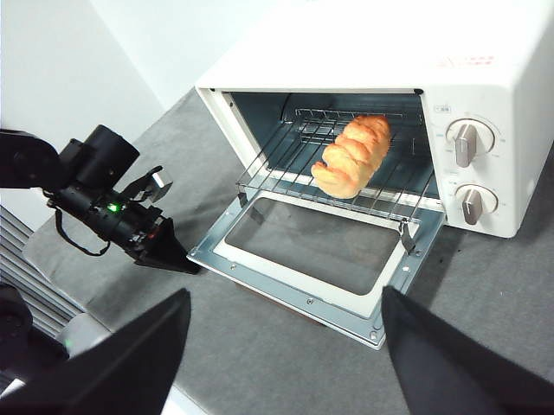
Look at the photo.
Input: If you want to line up with the loaf @ (354, 156), is it a left or a right move?
Output: Right
Input: What's the along-axis gap between the gripper tips and the loaf @ (354, 156)? Round it.
Output: Around 0.30 metres
